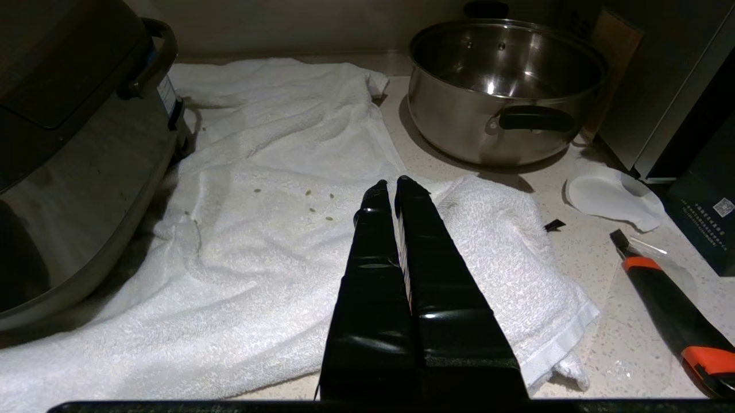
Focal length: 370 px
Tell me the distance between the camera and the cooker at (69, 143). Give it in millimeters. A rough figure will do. 272 mm
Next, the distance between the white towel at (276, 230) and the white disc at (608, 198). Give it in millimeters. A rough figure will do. 397 mm
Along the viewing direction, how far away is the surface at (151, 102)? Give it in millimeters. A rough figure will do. 386 mm
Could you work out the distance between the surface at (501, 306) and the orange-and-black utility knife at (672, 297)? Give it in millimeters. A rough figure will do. 191 mm
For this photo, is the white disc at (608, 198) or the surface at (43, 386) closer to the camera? The surface at (43, 386)
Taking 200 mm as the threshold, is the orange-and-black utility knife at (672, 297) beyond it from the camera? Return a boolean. True
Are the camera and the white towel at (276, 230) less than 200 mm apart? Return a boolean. False
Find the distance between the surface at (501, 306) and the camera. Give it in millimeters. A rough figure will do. 279 mm
